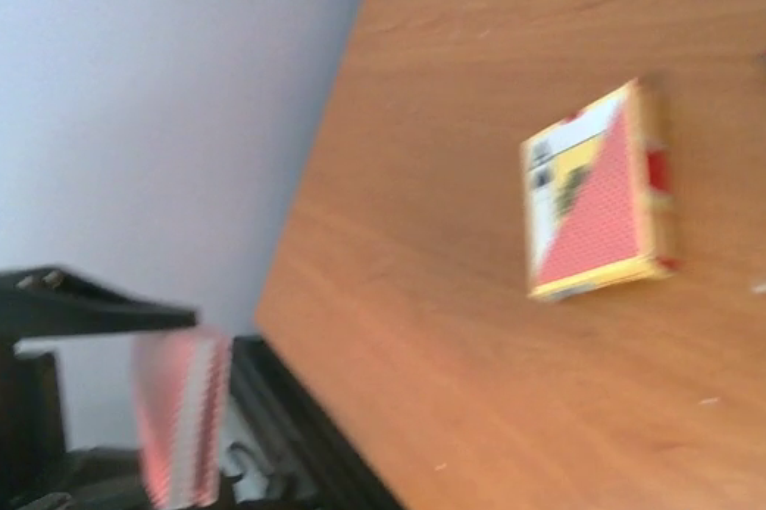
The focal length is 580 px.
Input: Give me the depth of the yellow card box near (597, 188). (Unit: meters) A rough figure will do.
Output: It's roughly 0.27 meters from the lens.
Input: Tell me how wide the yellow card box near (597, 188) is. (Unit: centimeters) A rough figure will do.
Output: About 7 centimeters, judging by the image.
